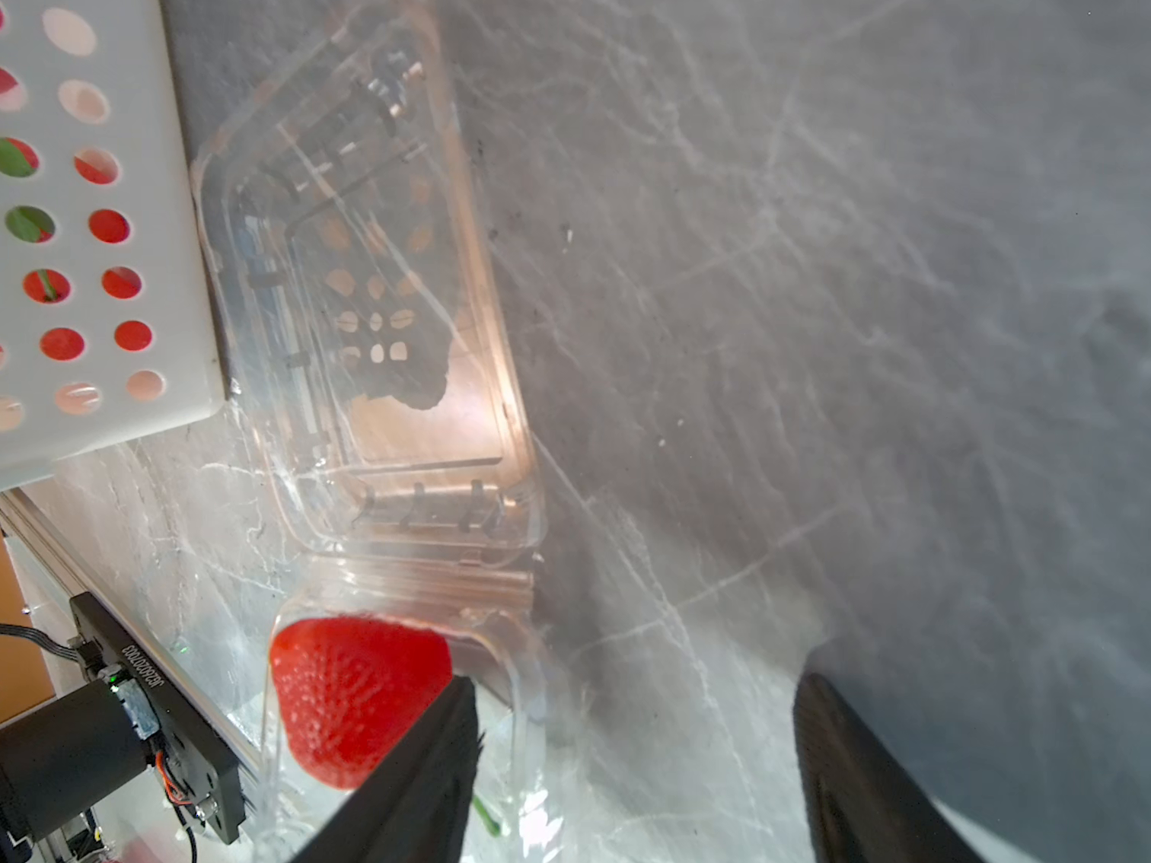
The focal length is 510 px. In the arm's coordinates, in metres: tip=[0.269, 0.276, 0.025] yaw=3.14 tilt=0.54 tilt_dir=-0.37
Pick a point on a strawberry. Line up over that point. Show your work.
Strawberry: pixel (357, 693)
Going straight down, the gripper lands at: (678, 651)
Offset right in the image ≈ -0.069 m
Offset up in the image ≈ -0.018 m
Image right, in the arm's axes = (cos(yaw), sin(yaw)) = (cos(3.14), sin(3.14)) = (-1.000, 0.002)
Image up, in the arm's axes = (-sin(yaw), cos(yaw)) = (-0.002, -1.000)
Move = offset right * image right + offset up * image up = -0.069 * (-1.000, 0.002) + (-0.018) * (-0.002, -1.000) = (0.069, 0.018) m
Target = tip + move = (0.269, 0.276) + (0.069, 0.018) = (0.338, 0.294) m
Distance to move = sqrt(0.069^2 + 0.018^2) = 0.071 m
Already lined up (within 0.02 m)? 0.071 >= 0.02, so no
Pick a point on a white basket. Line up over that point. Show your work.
White basket: pixel (81, 412)
Going straight down, the gripper lands at: (678, 651)
Offset right in the image ≈ -0.172 m
Offset up in the image ≈ 0.034 m
Image right, in the arm's axes = (cos(yaw), sin(yaw)) = (cos(3.14), sin(3.14)) = (-1.000, 0.002)
Image up, in the arm's axes = (-sin(yaw), cos(yaw)) = (-0.002, -1.000)
Move = offset right * image right + offset up * image up = -0.172 * (-1.000, 0.002) + 0.034 * (-0.002, -1.000) = (0.172, -0.034) m
Target = tip + move = (0.269, 0.276) + (0.172, -0.034) = (0.441, 0.242) m
Distance to move = sqrt(0.172^2 + (-0.034)^2) = 0.175 m
Already lined up (within 0.02 m)? 0.175 >= 0.02, so no
